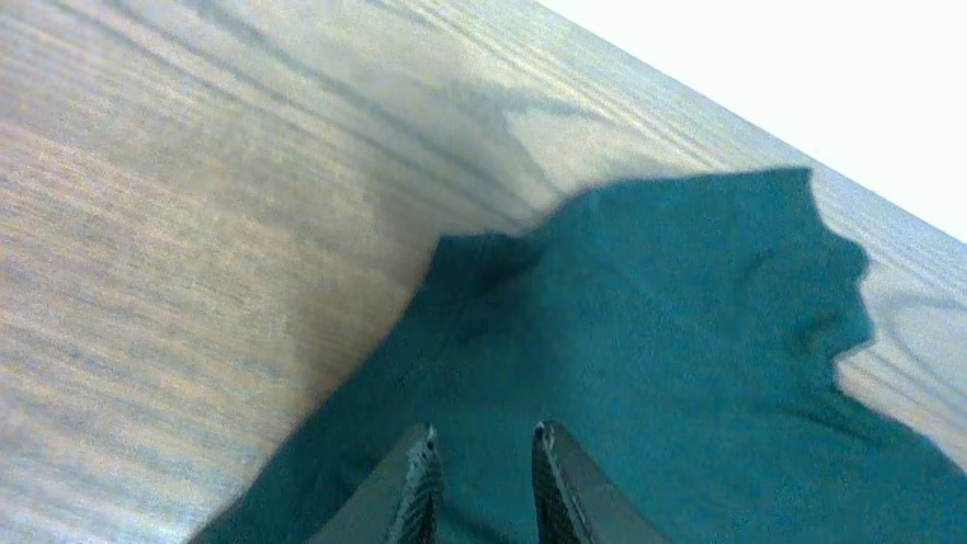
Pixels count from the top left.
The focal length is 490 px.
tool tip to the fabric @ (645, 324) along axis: 14.4 cm.
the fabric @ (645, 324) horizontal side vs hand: Right.
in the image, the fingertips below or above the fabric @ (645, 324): Below.
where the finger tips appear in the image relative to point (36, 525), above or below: Above.
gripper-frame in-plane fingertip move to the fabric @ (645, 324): Right: 8.1 cm, down: 6.2 cm.
